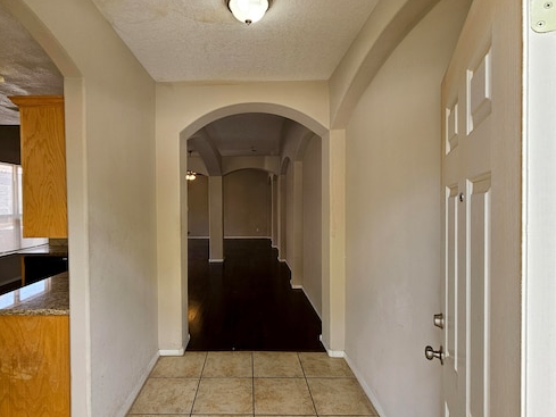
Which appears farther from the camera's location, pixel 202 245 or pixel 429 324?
pixel 202 245

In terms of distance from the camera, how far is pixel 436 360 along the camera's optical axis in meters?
1.61

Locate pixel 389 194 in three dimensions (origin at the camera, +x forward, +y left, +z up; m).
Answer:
(2.06, -0.69, 0.09)

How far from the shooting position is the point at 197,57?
2340 millimetres

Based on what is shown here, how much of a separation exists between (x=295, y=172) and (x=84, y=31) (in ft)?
14.2

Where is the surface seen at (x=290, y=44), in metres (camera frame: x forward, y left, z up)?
(2.24, -0.08, 1.16)

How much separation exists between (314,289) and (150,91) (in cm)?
324

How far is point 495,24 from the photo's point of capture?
0.68m

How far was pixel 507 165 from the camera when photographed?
0.61 m

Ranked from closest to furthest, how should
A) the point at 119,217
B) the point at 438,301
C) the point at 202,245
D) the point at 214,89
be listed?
the point at 438,301 → the point at 119,217 → the point at 214,89 → the point at 202,245

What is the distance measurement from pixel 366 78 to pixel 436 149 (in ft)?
3.00

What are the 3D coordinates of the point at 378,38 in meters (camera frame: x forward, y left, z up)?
(1.81, -0.55, 0.95)

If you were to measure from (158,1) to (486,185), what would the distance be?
181 centimetres

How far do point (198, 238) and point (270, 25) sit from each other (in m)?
11.4

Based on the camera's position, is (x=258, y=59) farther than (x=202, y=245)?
No

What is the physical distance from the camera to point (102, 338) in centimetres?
181

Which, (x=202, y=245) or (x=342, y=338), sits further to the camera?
(x=202, y=245)

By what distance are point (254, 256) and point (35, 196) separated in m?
7.27

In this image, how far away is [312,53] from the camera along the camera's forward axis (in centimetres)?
239

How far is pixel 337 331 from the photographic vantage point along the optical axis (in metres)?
3.06

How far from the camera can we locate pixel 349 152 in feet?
9.37

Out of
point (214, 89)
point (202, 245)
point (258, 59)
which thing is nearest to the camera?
point (258, 59)

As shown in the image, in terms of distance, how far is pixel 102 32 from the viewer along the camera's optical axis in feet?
5.83
